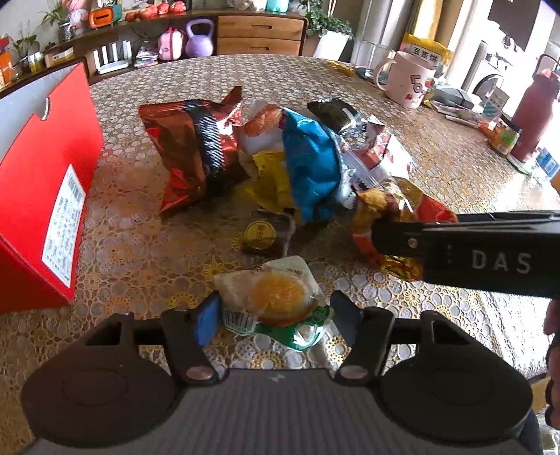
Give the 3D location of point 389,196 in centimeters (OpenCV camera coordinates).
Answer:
(6.2, -2.1, 13.5)

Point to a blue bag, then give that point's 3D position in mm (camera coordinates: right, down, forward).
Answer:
(312, 168), at (23, -42, 165)

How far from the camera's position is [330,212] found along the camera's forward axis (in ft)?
0.587

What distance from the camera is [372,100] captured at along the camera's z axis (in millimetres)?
396

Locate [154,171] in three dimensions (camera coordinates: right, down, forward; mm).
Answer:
(-118, -60, 229)

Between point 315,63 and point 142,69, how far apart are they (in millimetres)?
367

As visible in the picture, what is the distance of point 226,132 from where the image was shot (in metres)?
0.171

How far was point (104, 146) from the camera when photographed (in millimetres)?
247

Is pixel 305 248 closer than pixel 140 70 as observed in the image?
Yes

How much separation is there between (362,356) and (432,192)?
264 mm

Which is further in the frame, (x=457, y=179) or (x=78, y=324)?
(x=457, y=179)

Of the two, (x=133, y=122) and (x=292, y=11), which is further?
(x=292, y=11)

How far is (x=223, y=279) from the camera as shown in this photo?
14.5cm

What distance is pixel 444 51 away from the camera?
32.9cm

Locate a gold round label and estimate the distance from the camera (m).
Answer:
[262, 236], 0.169 m

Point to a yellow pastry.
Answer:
(277, 297)

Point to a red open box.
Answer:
(45, 196)

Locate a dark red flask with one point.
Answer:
[531,111]

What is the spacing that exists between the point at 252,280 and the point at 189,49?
1608 millimetres

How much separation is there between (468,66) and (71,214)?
198.3 centimetres

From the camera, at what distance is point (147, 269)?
0.558ft

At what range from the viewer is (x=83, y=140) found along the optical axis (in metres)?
0.190

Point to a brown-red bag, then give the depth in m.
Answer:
(190, 150), 0.162 m
